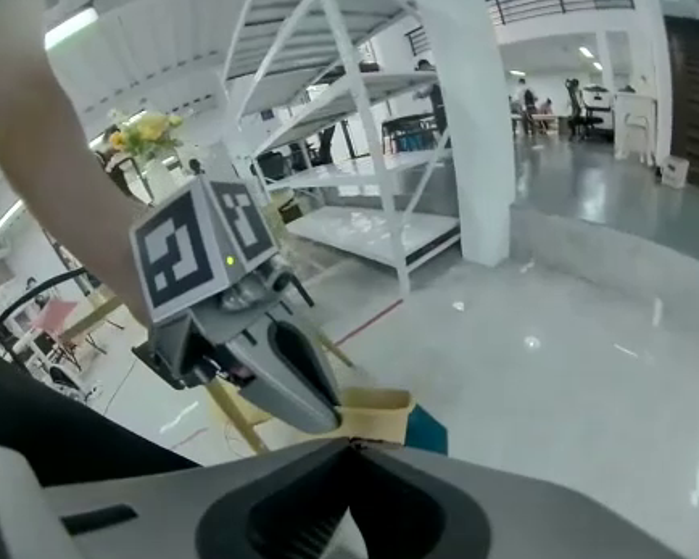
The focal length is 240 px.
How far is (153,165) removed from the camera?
51.4 cm

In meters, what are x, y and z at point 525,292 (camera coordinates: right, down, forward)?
(0.838, 0.039, 1.013)

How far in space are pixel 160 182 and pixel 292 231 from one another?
1.984 meters

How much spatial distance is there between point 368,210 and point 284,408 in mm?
2256

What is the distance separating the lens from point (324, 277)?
175.0 cm

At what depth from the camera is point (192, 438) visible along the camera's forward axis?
32.41 inches

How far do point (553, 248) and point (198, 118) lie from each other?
6050mm

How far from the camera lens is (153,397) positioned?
3.733ft

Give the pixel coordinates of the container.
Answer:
[377, 414]

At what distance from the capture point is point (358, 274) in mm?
1649

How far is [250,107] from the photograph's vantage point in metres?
1.943

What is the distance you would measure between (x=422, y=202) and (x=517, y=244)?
0.735 metres

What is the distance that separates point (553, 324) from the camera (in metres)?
0.807

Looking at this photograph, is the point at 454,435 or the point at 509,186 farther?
the point at 509,186

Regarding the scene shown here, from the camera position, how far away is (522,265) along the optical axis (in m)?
1.195

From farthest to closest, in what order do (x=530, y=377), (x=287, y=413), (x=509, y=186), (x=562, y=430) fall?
1. (x=509, y=186)
2. (x=530, y=377)
3. (x=562, y=430)
4. (x=287, y=413)

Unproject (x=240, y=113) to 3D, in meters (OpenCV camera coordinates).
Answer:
(-1.003, -1.592, 2.008)

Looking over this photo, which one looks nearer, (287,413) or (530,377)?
(287,413)
